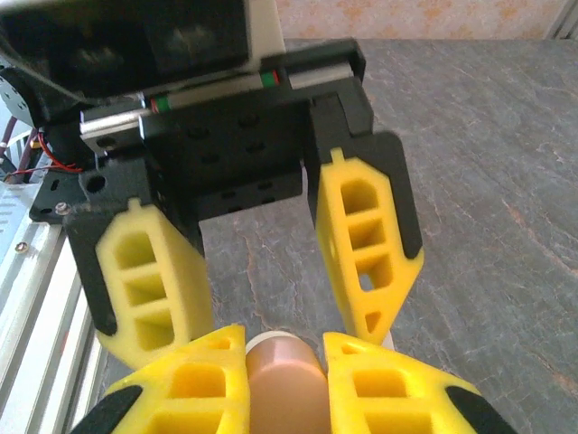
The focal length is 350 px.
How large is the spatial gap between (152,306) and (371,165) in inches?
3.06

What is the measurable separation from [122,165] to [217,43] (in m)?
0.06

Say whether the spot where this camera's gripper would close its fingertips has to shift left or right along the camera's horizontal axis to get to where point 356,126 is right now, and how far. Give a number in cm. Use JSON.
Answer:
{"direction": "right", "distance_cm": 1.9}

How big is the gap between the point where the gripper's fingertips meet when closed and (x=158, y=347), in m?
0.04

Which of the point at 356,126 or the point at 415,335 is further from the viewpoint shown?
the point at 415,335

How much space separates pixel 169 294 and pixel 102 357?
0.23 metres

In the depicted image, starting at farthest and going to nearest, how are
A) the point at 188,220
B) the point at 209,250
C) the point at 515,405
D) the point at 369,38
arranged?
the point at 369,38 > the point at 209,250 > the point at 515,405 > the point at 188,220

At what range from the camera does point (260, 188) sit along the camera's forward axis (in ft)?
0.50

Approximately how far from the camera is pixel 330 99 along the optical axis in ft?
0.37

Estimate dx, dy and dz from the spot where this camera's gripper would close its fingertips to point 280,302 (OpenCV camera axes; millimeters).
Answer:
(-11, 42, 215)

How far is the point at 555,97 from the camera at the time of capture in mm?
506

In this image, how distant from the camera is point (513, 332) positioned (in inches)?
11.66

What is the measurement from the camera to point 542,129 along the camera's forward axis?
0.46 meters

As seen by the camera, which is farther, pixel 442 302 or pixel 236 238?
pixel 236 238

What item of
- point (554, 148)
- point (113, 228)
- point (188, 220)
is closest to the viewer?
point (113, 228)

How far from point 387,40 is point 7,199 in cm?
58.6

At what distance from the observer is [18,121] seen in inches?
16.68

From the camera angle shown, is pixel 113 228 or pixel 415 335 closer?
pixel 113 228

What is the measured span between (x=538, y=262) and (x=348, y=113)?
32.6 cm

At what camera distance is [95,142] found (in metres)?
0.12

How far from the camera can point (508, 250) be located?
34.6 centimetres

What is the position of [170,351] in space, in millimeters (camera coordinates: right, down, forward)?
(-35, 40, 102)

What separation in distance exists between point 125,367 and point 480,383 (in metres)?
0.28

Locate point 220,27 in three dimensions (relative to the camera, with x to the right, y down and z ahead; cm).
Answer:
(-1.4, -3.5, 6.7)

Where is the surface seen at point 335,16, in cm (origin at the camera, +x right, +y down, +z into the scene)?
(7.5, -34.3, 61.0)

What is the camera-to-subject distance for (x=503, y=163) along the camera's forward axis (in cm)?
42.1

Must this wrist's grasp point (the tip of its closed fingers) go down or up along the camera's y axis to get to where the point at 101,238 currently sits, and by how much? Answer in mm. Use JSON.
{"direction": "up", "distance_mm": 28}
